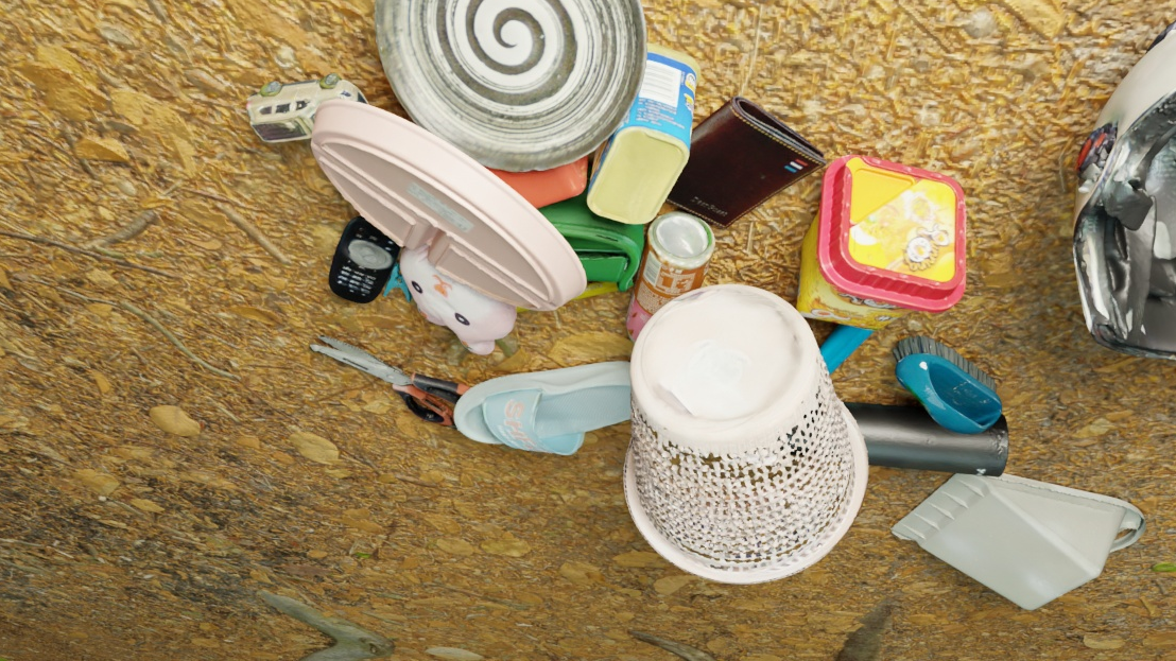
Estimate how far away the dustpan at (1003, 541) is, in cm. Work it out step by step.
Edges: (893, 533), (1143, 518)
True size ≈ 32.4 cm
Size in the image = √((1143 − 893)² + (533 − 518)²) = 250 px
Focal length ≈ 970 px
Distance from the camera = focal length × true size / size in the image = 970 × 32.4 / 250 = 125.7 cm
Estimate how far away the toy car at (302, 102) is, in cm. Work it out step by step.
Edges: (248, 116), (366, 100)
True size ≈ 9.0 cm
Size in the image = √((366 − 248)² + (116 − 100)²) = 119 px
Distance from the camera = focal length × true size / size in the image = 970 × 9.0 / 119 = 73.4 cm
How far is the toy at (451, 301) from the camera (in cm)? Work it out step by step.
Edges: (399, 257), (511, 331)
True size ≈ 12.3 cm
Size in the image = √((511 − 399)² + (331 − 257)²) = 134 px
Distance from the camera = focal length × true size / size in the image = 970 × 12.3 / 134 = 89.0 cm
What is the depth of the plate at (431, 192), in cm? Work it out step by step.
Edges: (314, 119), (578, 294)
True size ≈ 23.2 cm
Size in the image = √((578 − 314)² + (294 − 119)²) = 317 px
Distance from the camera = focal length × true size / size in the image = 970 × 23.2 / 317 = 71.0 cm
